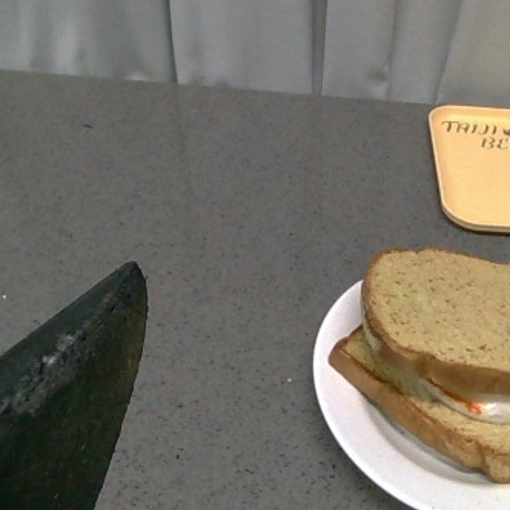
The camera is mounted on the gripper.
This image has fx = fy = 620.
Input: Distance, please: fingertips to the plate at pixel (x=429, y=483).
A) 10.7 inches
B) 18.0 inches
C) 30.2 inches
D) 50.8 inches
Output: A
